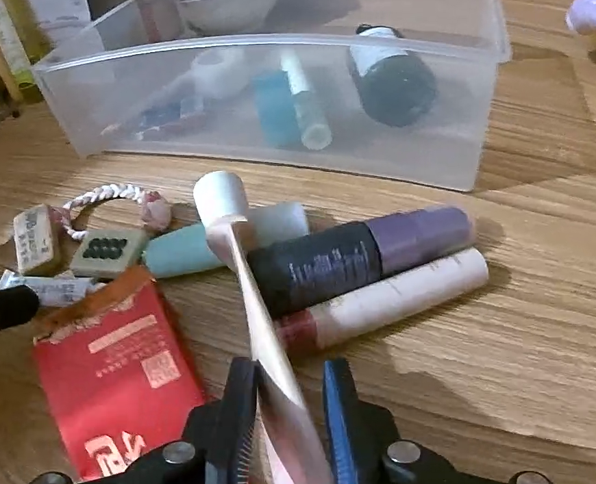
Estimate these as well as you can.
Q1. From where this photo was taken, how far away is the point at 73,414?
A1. Approximately 12.0 centimetres.

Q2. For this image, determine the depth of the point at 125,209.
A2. Approximately 21.9 centimetres.

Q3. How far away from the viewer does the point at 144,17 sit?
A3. Approximately 28.2 centimetres.

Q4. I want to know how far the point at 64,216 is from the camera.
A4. Approximately 21.2 centimetres.

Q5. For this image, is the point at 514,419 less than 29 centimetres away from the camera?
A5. Yep.

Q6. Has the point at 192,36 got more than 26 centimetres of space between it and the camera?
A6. Yep.

